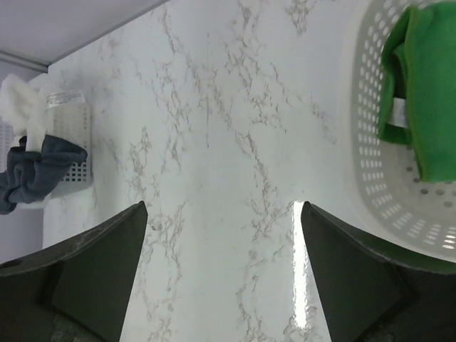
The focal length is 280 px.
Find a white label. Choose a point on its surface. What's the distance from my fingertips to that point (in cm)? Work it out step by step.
Where the fingertips would meet: at (223, 210), depth: about 14.9 cm
White label: at (397, 119), depth: about 25.8 cm
Forward = object depth - fingertip depth = 25.8 - 14.9 = 10.9 cm
Right of the fingertips: about 16.2 cm
Down from the fingertips: about -7.0 cm
Distance = sqrt(forward^2 + right^2 + down^2) = sqrt(10.9^2 + 16.2^2 + (-7.0)^2) = 20.7 cm
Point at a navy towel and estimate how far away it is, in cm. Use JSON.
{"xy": [33, 174], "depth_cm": 52.4}
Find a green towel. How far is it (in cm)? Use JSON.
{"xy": [418, 55], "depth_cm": 24.0}
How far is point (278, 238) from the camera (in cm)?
35.4
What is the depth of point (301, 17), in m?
0.347
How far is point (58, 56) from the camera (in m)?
0.755
